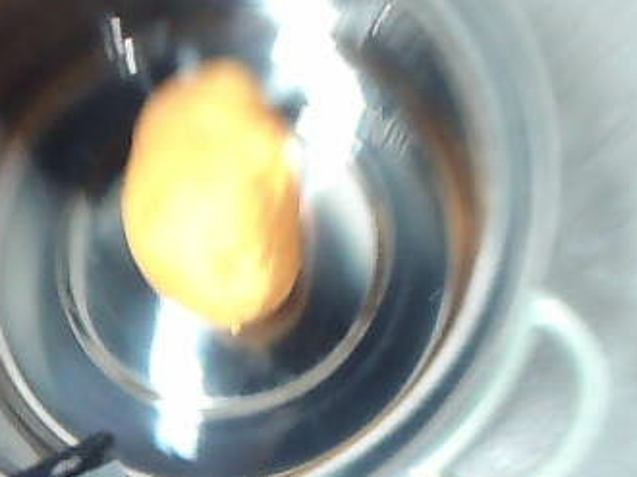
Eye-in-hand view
Question: Does the width of the potato exceed 10 cm? (Y/N)
Answer: N

Question: I'm curious how long the potato is.
Answer: 9.8 cm

Question: For my depth test, please say which of the side handle and the pot is the farther object.
Answer: The side handle

